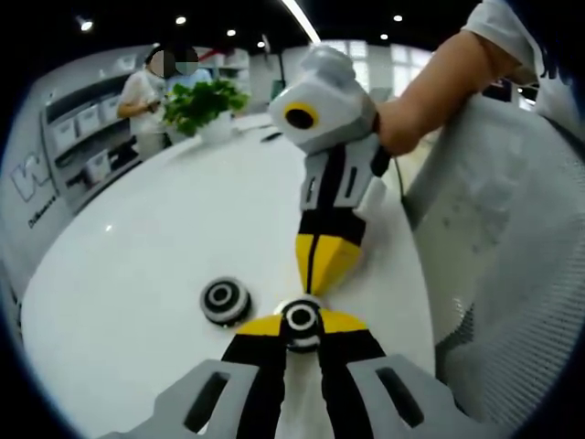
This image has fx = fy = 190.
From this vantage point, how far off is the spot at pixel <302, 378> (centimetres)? About 10.0 centimetres.
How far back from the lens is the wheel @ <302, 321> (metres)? Depth: 0.120 metres.
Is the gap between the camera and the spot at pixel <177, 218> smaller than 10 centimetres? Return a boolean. False
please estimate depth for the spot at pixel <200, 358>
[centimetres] Around 10.9 centimetres.
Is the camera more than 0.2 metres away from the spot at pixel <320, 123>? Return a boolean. False
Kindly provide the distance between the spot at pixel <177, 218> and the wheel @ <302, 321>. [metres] Somewhere around 0.262 metres.
